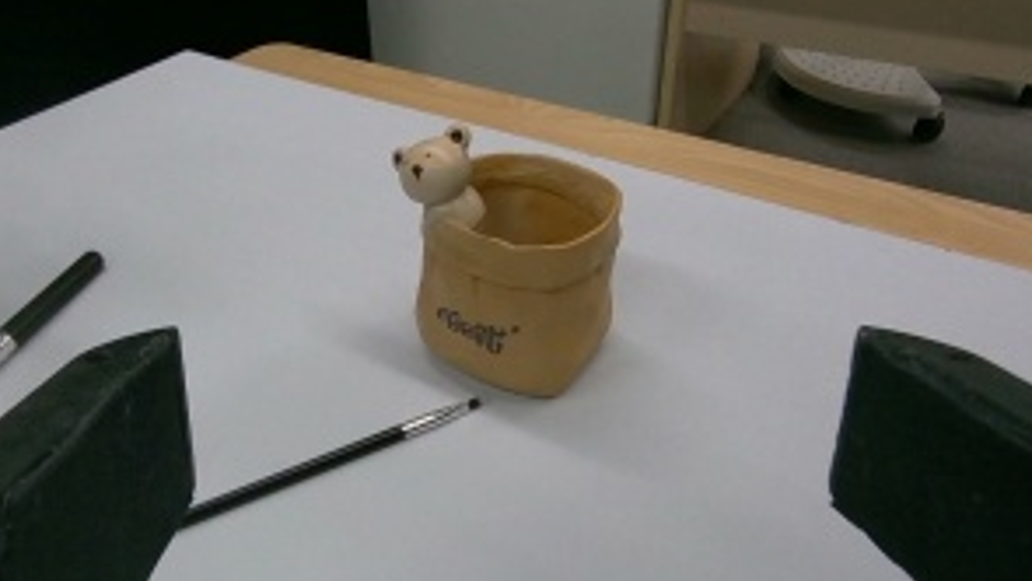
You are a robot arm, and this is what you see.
The pot located at (x=516, y=271) width in cm? Roughly is fine.
Roughly 7 cm
Work out how far the pot located at (x=516, y=271) is from the camera's viewpoint. Give it in cm. Roughly is fine.
Roughly 28 cm
So how far away from us is the thin brush located at (x=327, y=460) in this picture in cm? Roughly is fine.
Roughly 29 cm
